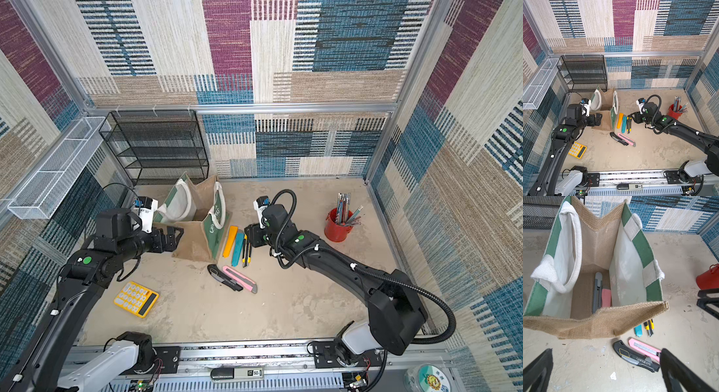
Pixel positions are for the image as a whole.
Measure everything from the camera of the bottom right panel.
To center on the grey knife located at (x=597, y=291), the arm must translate left.
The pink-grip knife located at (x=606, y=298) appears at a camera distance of 37.7 centimetres.
